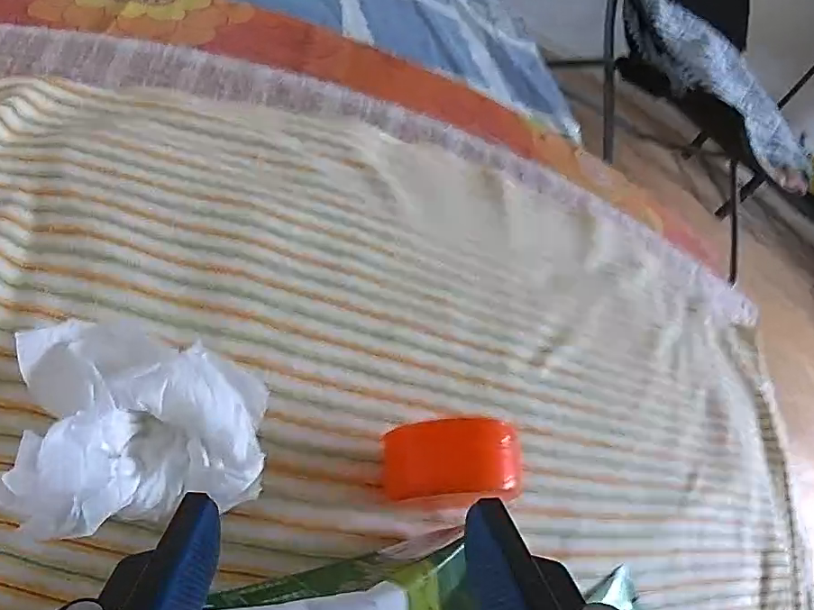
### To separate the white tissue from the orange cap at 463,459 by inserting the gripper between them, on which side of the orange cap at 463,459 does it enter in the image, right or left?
left

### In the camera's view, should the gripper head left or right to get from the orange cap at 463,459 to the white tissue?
left

